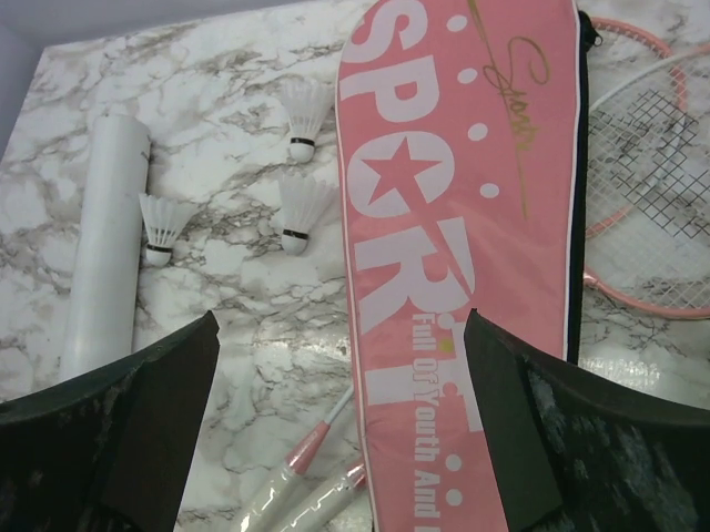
> At what distance from the camera does the pink racket heads at x=655, y=188 appear (inches)?
14.3 inches
> Tell me the distance between the camera and the surface at x=594, y=279. Use inches.
13.7 inches
> Assess if the surface at x=311, y=497 is at a larger distance from the camera than the surface at x=526, y=433. Write 1 for yes and 0 for no.
1
> What distance is the surface at x=345, y=385 from the camera at (inches)?
15.9 inches
> Estimate the distance between the camera and the surface at x=561, y=220. Use inches.
13.4 inches
> What distance is the surface at x=276, y=245 from the camera at (inches)?
18.5 inches
